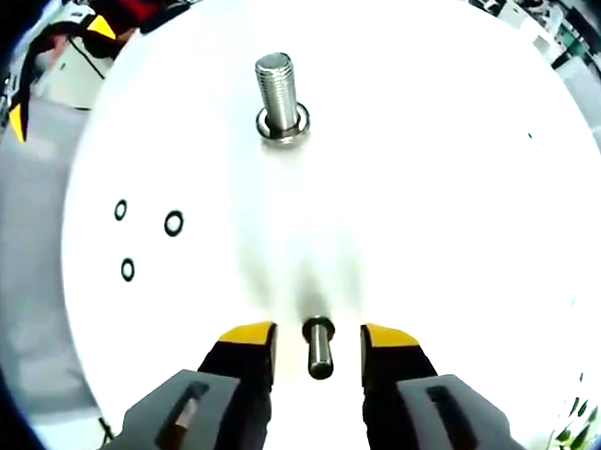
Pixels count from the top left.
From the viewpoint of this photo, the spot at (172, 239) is 5.6 inches away.
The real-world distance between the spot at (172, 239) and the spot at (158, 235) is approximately 0.6 inches.
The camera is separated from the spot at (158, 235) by 5.7 inches.
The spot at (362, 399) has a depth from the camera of 4.4 inches.
